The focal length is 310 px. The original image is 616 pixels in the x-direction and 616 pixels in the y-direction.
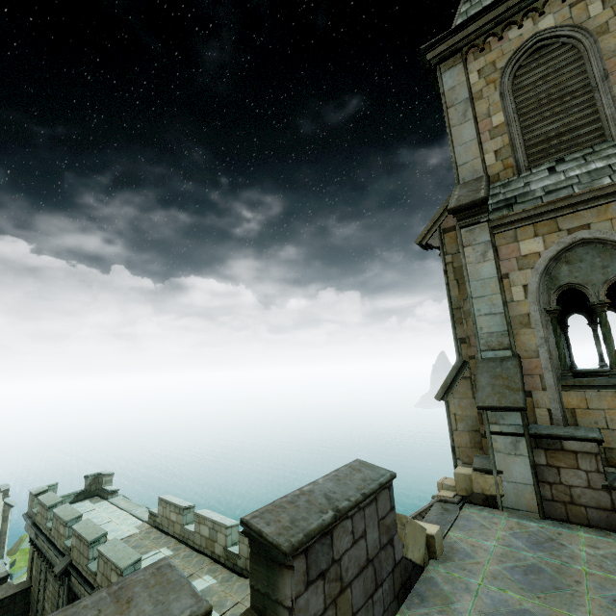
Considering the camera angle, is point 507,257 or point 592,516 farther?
point 507,257

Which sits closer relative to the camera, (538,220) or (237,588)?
(538,220)

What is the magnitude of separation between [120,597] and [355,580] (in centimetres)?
254

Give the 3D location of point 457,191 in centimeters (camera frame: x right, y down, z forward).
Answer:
(420, -328, 863)

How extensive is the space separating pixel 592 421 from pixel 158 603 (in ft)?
26.2

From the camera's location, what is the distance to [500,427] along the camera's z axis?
6.80 meters

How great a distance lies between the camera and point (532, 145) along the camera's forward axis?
8.26 meters

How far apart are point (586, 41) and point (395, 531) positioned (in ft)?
38.8

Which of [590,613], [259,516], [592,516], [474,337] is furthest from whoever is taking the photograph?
[474,337]

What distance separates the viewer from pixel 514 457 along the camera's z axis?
658 cm

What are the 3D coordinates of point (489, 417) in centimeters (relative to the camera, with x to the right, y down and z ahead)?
(410, 247, 695)

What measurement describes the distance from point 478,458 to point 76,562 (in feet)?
51.1

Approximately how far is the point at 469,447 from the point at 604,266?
5.33m

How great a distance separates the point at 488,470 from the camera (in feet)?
22.4

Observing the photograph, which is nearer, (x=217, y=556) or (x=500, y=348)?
(x=500, y=348)

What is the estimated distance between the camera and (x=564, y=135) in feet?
25.6

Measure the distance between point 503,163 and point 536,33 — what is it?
11.5ft

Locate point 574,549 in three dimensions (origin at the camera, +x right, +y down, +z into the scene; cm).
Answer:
(447, 405, 517)

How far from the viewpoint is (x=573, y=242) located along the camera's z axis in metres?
6.75

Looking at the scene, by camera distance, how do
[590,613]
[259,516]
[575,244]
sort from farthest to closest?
[575,244], [590,613], [259,516]

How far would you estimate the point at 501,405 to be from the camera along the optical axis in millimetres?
6582

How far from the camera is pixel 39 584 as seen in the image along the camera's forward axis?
612 inches

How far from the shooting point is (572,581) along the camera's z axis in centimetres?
443
